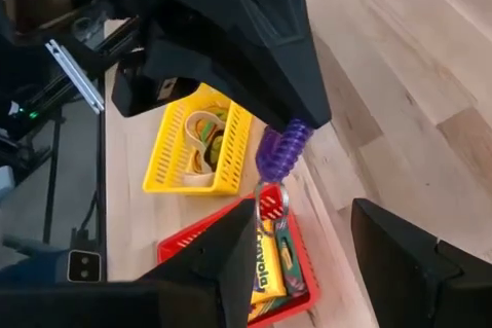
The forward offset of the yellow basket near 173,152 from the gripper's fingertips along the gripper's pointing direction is 31.3 centimeters.
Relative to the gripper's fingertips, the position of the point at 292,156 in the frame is higher.
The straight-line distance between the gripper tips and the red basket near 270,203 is 21.9 centimeters.
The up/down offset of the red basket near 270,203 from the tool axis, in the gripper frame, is 10.2 centimeters down.
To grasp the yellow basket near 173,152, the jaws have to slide left.
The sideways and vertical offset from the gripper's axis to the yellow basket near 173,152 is 15.1 centimeters to the left and 9.4 centimeters down.
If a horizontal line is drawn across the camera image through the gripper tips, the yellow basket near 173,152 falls above it.
